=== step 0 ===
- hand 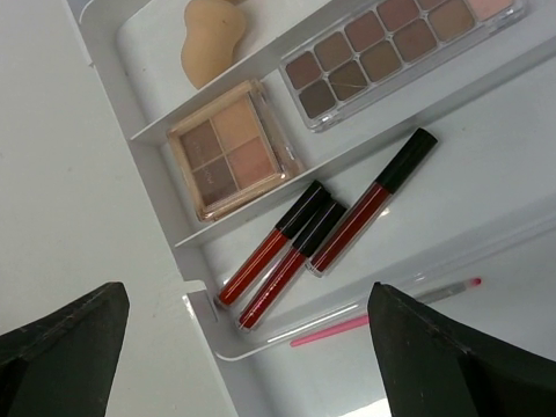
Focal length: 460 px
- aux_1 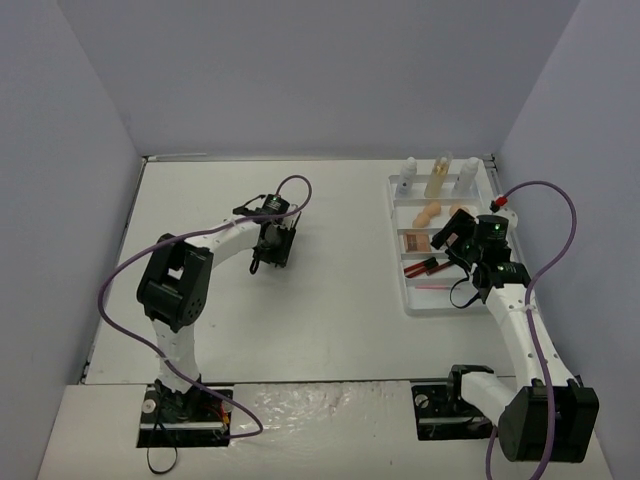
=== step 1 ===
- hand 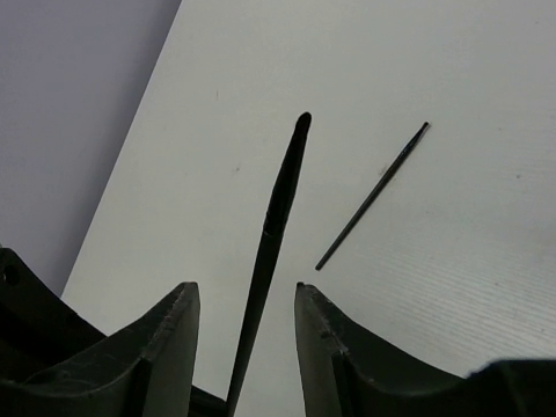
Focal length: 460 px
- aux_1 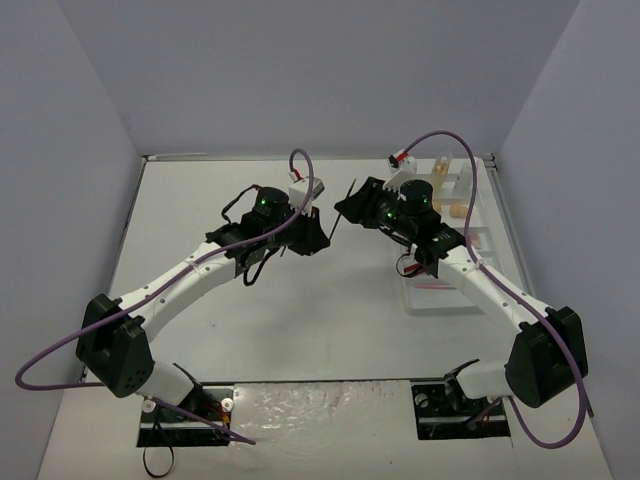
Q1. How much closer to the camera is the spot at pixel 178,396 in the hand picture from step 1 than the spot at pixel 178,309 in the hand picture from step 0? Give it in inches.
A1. 8.5 inches

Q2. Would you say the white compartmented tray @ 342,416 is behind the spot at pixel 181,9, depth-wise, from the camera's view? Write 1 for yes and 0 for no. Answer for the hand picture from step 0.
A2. 0

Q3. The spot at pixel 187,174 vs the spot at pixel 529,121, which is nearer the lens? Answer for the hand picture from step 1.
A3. The spot at pixel 529,121

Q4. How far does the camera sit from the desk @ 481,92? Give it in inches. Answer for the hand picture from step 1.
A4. 15.5 inches

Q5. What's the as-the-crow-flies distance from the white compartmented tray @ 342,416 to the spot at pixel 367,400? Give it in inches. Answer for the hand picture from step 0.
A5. 0.8 inches

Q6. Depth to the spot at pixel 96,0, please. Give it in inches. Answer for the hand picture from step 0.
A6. 12.3 inches

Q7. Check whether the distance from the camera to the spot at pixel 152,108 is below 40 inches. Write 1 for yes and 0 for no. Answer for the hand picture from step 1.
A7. 1

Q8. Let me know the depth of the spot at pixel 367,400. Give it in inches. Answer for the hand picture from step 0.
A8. 10.8 inches

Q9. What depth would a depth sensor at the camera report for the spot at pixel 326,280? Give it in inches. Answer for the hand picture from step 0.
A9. 11.2 inches

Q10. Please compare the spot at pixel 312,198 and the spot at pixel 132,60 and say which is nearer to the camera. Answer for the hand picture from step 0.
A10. The spot at pixel 312,198

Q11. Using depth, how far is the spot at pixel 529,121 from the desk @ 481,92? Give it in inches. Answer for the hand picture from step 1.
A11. 1.9 inches

